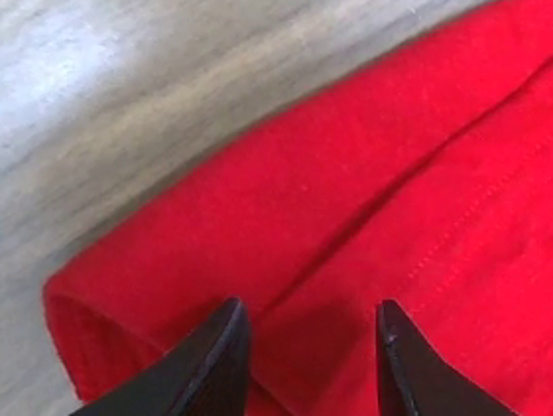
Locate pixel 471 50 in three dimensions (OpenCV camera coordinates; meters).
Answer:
(0.040, -0.033, 0.157)

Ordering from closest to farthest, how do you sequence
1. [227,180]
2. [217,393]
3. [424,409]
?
[424,409] → [217,393] → [227,180]

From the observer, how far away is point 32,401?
17.4 cm

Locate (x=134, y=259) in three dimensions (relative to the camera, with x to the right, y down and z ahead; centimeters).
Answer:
(-2.8, 1.0, 15.7)

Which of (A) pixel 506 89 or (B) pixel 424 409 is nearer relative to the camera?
(B) pixel 424 409

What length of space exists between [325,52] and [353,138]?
2.0 cm

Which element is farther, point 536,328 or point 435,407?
point 536,328

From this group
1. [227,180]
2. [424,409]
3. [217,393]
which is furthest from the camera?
[227,180]

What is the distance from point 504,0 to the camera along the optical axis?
0.513 feet

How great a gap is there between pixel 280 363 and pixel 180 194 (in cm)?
4.3

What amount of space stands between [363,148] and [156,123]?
1.70 inches

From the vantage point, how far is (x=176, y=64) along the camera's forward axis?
0.161m

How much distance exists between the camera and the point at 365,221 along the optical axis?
0.535 ft

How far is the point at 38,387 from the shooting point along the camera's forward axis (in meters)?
0.173

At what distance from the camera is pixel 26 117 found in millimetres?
160

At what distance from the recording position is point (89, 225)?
0.167 m

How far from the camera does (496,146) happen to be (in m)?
0.162

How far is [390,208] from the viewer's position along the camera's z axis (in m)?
0.162

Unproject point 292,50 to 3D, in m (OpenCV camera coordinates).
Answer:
(0.004, -0.033, 0.163)

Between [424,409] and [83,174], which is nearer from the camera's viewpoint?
[424,409]

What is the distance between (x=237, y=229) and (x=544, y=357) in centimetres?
7.8

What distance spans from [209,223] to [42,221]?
1.41 inches
